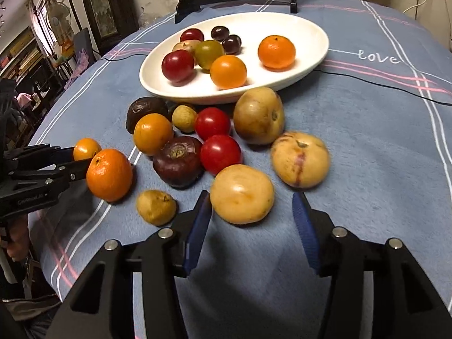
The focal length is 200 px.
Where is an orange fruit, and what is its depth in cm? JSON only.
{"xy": [109, 176], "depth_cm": 12.3}
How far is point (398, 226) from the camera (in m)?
0.102
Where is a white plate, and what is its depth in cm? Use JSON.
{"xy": [310, 40], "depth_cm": 23.6}
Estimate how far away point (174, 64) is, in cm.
20.3
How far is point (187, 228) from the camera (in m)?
0.080
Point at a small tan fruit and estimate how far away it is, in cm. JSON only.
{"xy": [299, 156], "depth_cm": 11.8}
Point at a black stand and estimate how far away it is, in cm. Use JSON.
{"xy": [187, 4], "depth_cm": 48.7}
